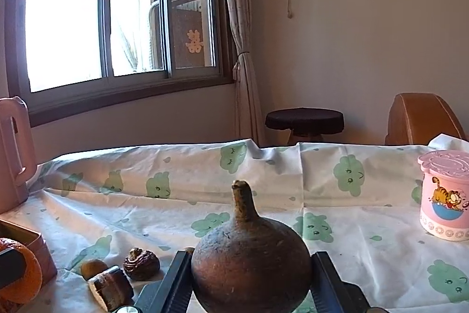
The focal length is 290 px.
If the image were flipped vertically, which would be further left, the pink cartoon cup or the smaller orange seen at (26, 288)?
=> the smaller orange
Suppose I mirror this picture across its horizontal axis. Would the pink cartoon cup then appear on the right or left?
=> right
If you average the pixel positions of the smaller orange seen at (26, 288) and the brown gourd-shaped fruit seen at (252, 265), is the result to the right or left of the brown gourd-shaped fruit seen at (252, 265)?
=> left
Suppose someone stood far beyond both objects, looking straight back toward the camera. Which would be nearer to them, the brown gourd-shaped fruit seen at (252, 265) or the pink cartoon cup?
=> the pink cartoon cup
